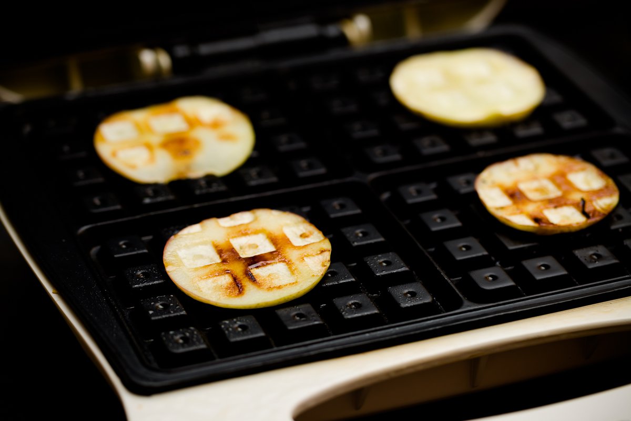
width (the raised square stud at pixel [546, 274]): 0.6 inches
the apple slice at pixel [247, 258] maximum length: 2.6 inches
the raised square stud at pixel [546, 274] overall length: 0.8 inches
